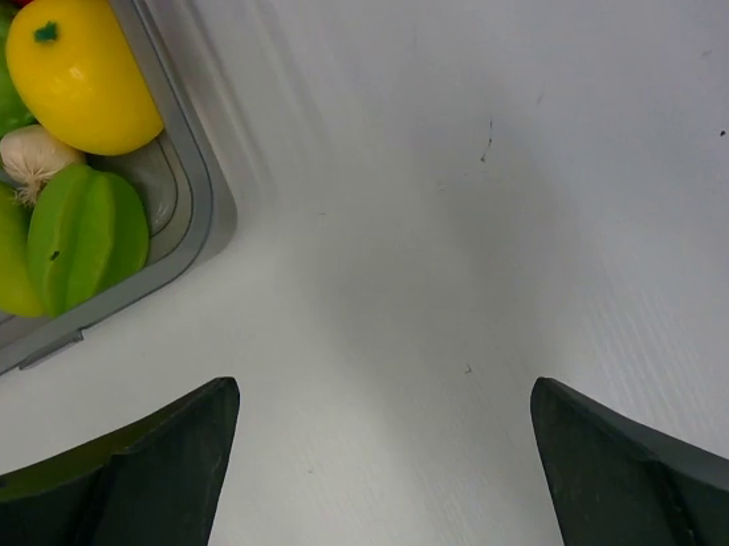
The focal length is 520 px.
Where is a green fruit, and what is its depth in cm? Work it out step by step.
Location: (86, 244)
Edges: (28, 259), (139, 200)
Size in pixels = √((139 - 28)² + (259 - 200)²) = 126 px
True size ≈ 7.0 cm
Depth = focal length × true size / size in pixels = 520 × 7.0 / 126 = 28.9 cm
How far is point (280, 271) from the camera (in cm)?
31.9
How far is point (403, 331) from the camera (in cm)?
30.7
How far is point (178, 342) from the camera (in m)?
0.34
